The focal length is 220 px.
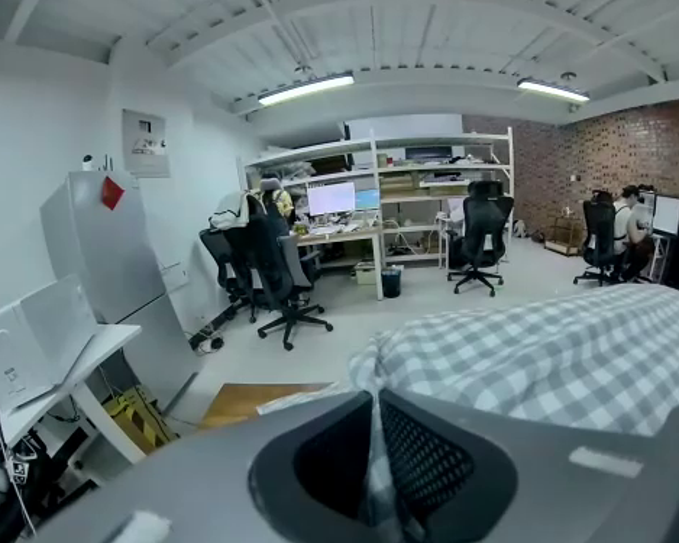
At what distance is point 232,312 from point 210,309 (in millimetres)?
268

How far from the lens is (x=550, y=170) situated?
2.575 m

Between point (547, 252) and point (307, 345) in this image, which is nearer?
point (307, 345)

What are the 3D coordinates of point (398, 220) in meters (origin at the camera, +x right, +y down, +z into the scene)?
(0.752, -0.659, 2.747)

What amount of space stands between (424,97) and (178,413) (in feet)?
13.237

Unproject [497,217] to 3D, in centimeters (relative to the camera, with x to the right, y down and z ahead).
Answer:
(128.5, -46.1, 153.9)

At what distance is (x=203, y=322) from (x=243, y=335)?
16.77 inches

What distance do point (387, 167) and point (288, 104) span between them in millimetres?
1734

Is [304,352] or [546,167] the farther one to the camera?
[546,167]

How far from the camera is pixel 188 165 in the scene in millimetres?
1780

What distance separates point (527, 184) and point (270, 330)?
189.00 inches

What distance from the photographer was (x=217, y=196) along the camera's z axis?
2195mm

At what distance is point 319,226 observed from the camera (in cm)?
222.5

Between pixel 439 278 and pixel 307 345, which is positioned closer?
pixel 307 345

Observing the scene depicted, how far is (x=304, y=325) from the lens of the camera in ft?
6.023

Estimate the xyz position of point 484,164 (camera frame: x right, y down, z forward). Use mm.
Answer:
(1673, -1301, 2161)

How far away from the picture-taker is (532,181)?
3045 mm

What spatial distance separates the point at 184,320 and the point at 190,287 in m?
0.288

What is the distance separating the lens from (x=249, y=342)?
1684mm

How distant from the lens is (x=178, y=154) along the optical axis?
1.647 metres

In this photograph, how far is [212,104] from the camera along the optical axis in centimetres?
200.6
